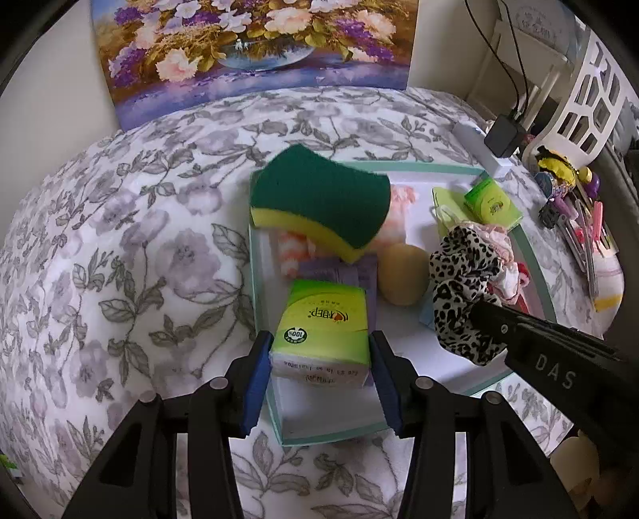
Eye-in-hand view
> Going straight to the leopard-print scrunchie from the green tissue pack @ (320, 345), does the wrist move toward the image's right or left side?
right
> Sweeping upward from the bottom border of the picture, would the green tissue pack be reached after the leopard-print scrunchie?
no
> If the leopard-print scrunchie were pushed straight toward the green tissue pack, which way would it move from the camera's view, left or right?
left
